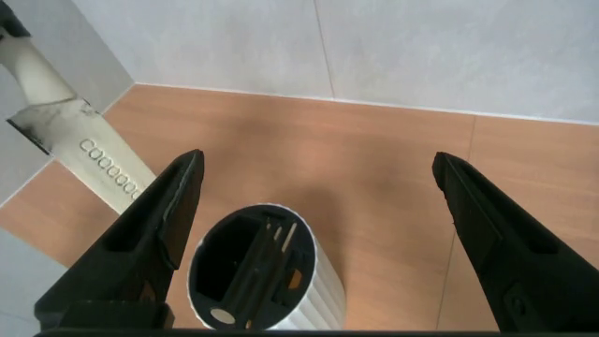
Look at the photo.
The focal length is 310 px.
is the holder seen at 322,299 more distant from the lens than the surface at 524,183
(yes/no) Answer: No
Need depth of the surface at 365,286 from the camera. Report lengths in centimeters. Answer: About 48.6 centimeters
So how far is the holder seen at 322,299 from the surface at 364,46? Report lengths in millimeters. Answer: About 512 millimeters
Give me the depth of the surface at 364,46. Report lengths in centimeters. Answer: About 63.3 centimeters
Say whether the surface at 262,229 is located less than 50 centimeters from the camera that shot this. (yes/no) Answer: Yes
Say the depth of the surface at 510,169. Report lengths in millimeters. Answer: About 555 millimeters
